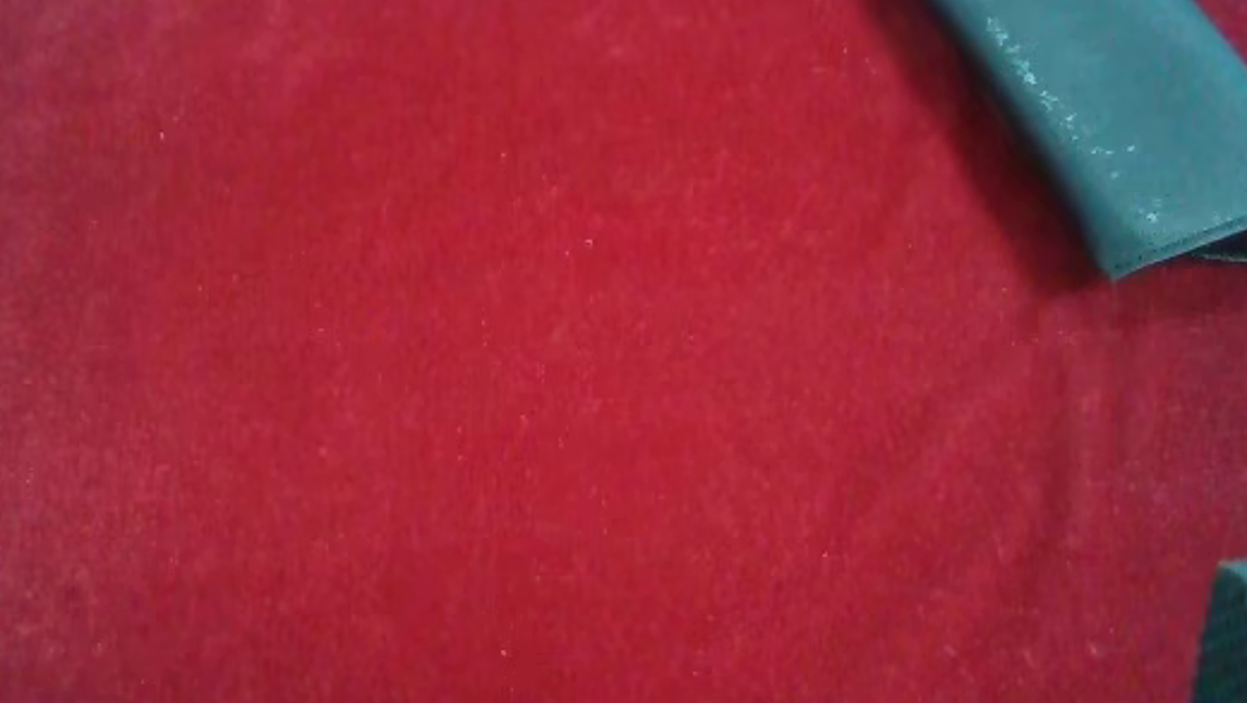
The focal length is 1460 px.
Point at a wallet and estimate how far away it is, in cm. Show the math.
Pixel: (1092, 37)
Endpoints: (1019, 127), (1198, 6)
Size in pixels = sqrt((1198 - 1019)^2 + (127 - 6)^2) = 216 px
Real size ≈ 6.7 cm
Depth = focal length * real size / size in pixels = 1460 * 6.7 / 216 = 45.3 cm
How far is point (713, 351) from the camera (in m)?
0.425
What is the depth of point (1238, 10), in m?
0.499
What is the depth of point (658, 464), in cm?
40.5
